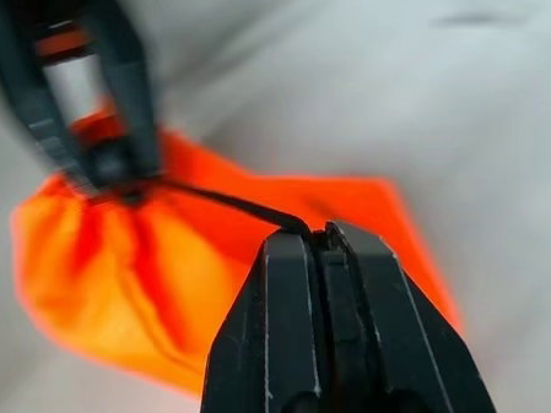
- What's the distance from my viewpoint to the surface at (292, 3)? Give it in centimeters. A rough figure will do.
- 31 cm
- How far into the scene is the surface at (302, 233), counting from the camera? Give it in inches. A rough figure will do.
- 3 in
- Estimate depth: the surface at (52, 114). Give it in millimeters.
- 128 mm
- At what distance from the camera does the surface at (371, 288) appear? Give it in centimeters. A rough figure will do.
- 7 cm
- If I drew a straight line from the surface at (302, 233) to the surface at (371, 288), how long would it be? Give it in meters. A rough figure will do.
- 0.02 m
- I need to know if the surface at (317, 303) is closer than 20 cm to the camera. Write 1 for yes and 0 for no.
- 1
